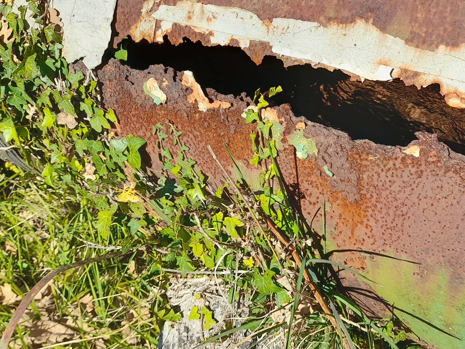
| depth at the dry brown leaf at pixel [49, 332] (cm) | 93.9 |
